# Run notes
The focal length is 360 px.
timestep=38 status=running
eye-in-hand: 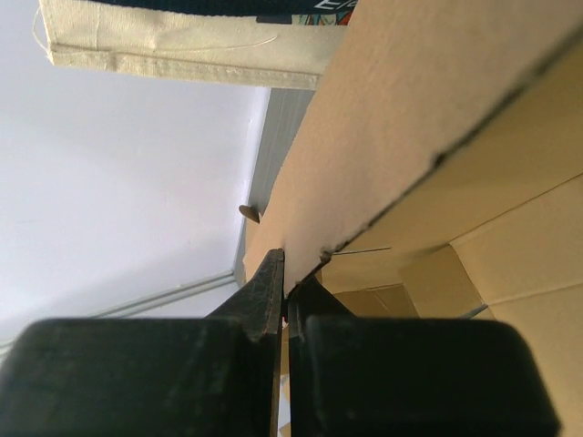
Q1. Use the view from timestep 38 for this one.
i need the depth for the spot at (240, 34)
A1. 20.9 centimeters

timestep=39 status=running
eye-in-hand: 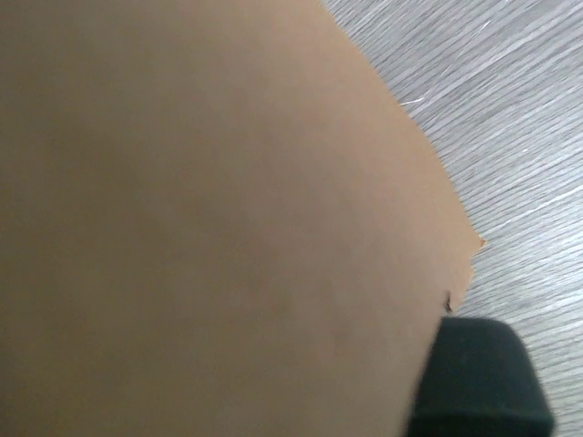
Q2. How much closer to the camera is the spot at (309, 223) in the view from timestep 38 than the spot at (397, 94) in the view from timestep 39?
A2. 6.1 centimeters

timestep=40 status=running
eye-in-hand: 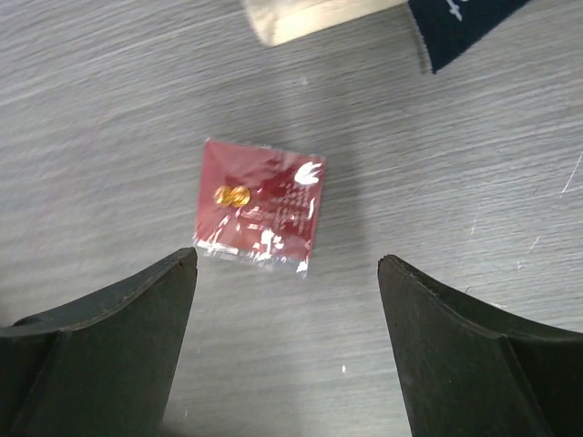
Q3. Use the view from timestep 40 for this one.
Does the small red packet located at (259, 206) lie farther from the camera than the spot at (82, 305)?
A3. yes

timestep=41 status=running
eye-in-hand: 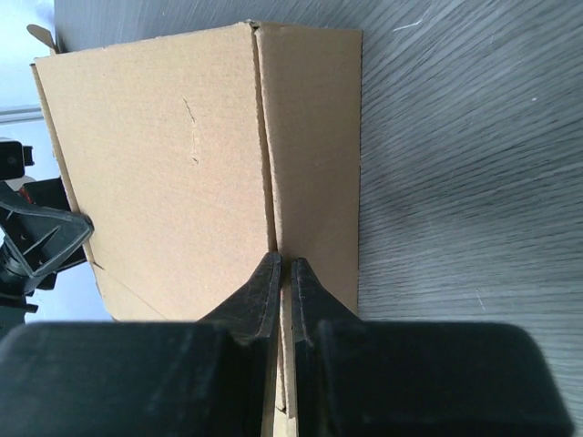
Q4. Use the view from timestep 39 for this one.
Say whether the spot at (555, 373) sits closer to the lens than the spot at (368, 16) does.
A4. yes

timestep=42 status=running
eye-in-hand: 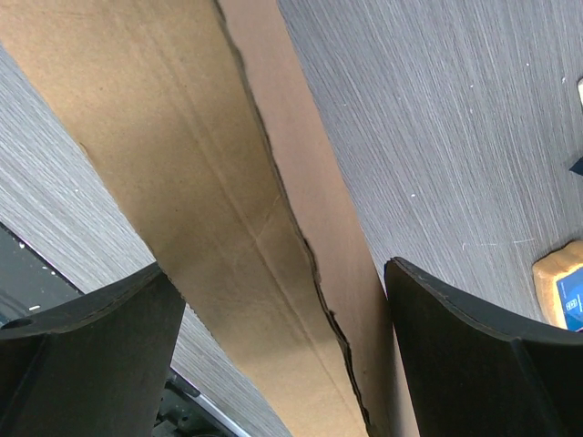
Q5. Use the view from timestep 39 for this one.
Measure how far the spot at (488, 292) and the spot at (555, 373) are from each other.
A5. 4.2 centimeters

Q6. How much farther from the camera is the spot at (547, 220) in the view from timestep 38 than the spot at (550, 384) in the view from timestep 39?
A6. 7.7 centimeters

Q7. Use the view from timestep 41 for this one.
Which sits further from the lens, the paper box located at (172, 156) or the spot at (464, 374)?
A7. the paper box located at (172, 156)

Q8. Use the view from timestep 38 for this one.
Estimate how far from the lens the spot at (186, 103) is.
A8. 53.1 centimeters

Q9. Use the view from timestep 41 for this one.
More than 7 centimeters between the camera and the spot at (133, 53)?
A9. yes

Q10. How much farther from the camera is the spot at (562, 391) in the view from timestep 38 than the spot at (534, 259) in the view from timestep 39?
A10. 8.8 centimeters

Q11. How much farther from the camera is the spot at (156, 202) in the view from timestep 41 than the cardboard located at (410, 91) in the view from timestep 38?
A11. 13.8 centimeters

